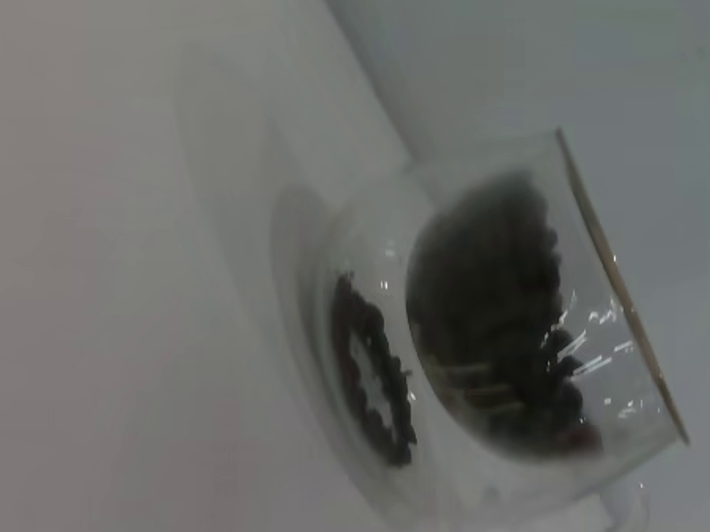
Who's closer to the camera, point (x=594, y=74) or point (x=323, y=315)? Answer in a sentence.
Point (x=323, y=315) is closer to the camera.
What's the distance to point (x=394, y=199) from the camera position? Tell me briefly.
Approximately 421 millimetres.
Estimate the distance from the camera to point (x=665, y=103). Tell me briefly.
Maybe 497 millimetres.
